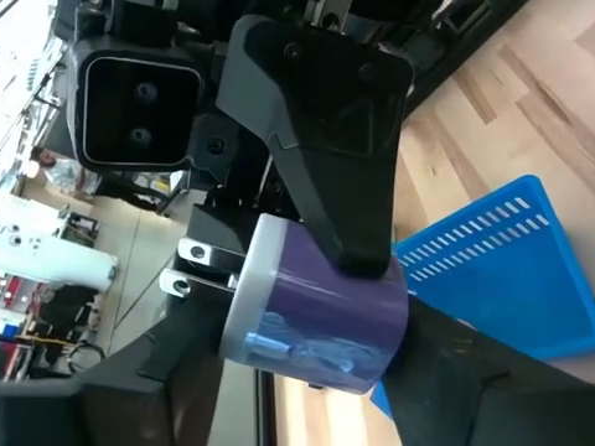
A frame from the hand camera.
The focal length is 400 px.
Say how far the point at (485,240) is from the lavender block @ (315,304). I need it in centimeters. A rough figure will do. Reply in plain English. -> Looks like 28 centimeters.
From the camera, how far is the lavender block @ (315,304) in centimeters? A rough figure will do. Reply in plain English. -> 8 centimeters, roughly.
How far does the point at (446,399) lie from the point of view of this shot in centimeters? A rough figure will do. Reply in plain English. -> Depth: 7 centimeters.
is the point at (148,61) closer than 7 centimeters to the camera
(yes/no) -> no
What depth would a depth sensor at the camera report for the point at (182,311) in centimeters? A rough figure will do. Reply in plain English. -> Its depth is about 8 centimeters.
